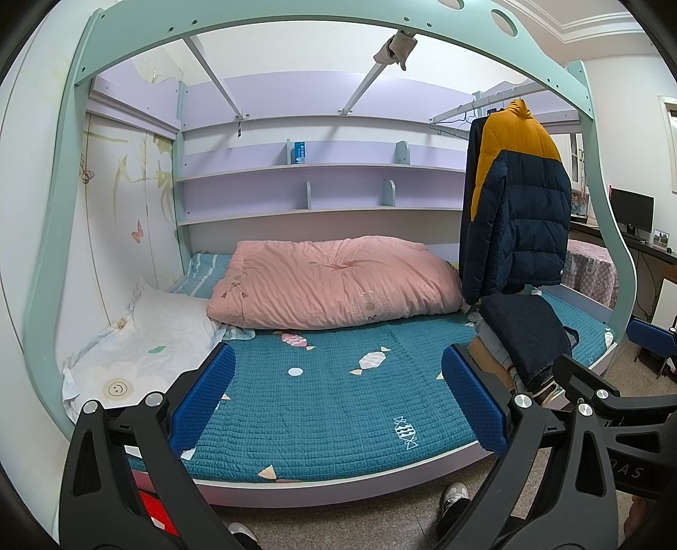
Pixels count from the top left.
Q: Does the camera see the surface at <482, 209> from a shorter distance than the surface at <255, 60>?
A: Yes.
Q: Is the surface at <361, 340> more remote from the camera than the surface at <358, 151>?
A: No.
Q: The surface at <255, 60> and the surface at <126, 249>: distance, in millimetres? Number only.
A: 1213
Q: I want to know how far the surface at <345, 77> is from the camera. [millimetres] Number only.
A: 1171
